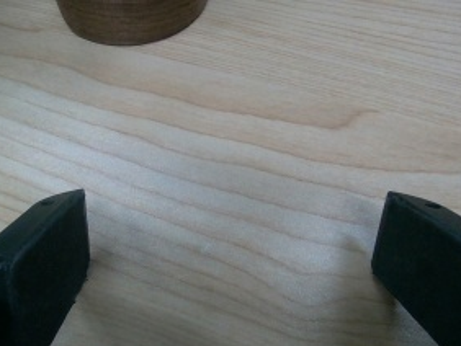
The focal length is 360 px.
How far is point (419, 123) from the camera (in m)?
0.124
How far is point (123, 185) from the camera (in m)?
0.113
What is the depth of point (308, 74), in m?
0.135
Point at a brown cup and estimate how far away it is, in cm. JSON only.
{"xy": [113, 22], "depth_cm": 13.2}
